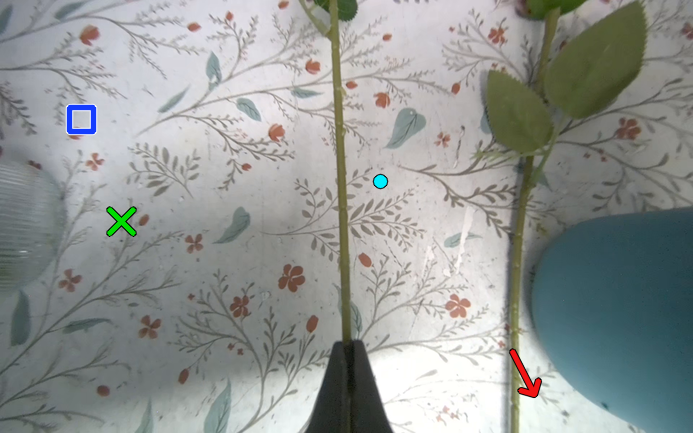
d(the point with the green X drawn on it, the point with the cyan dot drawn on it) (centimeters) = 17.5
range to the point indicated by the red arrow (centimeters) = 14.1
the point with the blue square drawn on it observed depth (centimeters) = 17.4
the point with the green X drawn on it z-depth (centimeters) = 16.2
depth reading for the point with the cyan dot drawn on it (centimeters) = 16.2
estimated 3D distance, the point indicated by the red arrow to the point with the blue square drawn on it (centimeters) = 34.3
